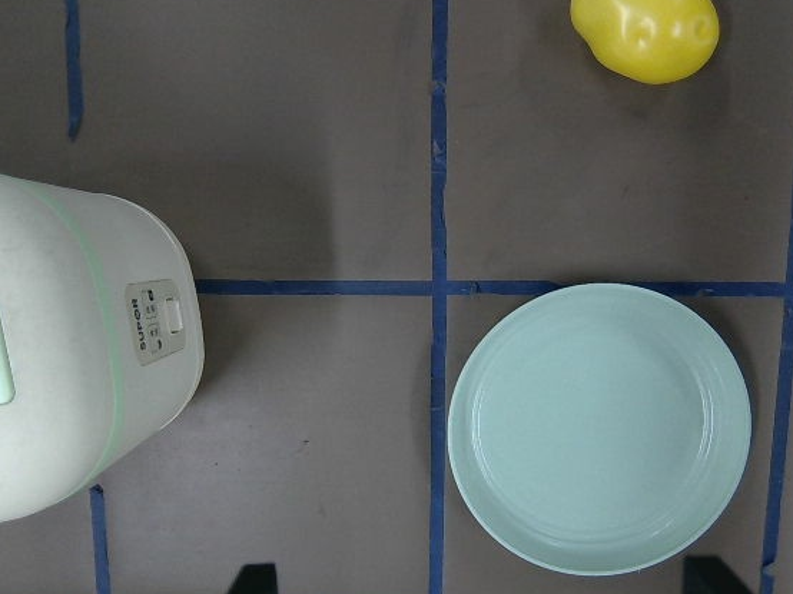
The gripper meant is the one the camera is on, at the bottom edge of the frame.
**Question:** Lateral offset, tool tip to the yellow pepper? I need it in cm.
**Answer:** right by 12.2 cm

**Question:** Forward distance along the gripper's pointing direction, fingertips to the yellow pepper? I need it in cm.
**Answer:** 25.0 cm

